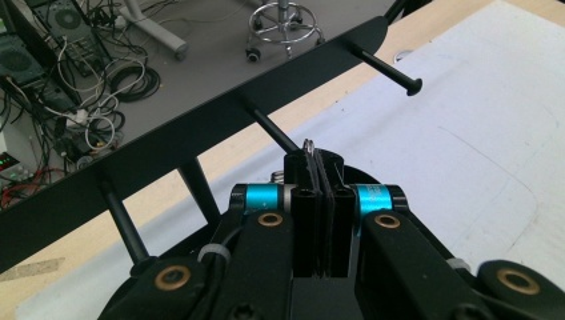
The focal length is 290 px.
Could you work out the distance between the point at x=15, y=112 and the peg at x=276, y=134? -> 156.4 centimeters.
Looking at this photo, what's the depth of the peg at x=276, y=134? -> 10.5 centimeters.
Who's farther from the camera here, the point at x=12, y=187 or the point at x=283, y=194? -> The point at x=12, y=187.
Estimate depth: the point at x=15, y=112. -> 119.2 centimeters.
